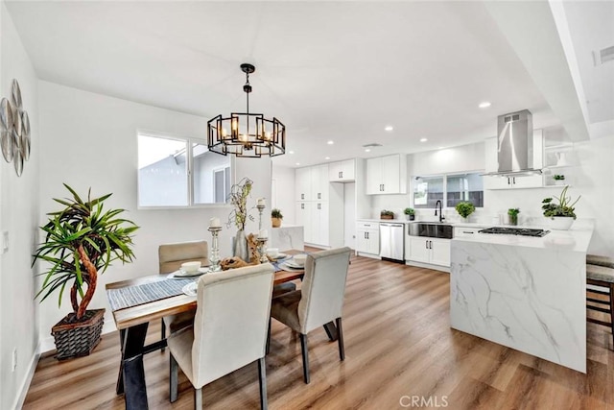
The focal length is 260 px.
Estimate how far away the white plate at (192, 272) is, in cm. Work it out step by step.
Endpoints: (172, 272), (208, 271)
Real size ≈ 28.4 cm
Apparent size = √((208 - 172)² + (272 - 271)²) = 36 px
Depth = focal length × real size / apparent size = 260 × 28.4 / 36 = 205.1 cm
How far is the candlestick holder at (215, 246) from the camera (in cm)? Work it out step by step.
Endpoints: (214, 226), (214, 271)
Real size ≈ 36.3 cm
Apparent size = 271 - 226 = 45 px
Depth = focal length × real size / apparent size = 260 × 36.3 / 45 = 209.7 cm
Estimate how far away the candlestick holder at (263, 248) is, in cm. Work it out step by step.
Endpoints: (262, 237), (263, 263)
Real size ≈ 22.9 cm
Apparent size = √((263 - 262)² + (263 - 237)²) = 26 px
Depth = focal length × real size / apparent size = 260 × 22.9 / 26 = 229.0 cm
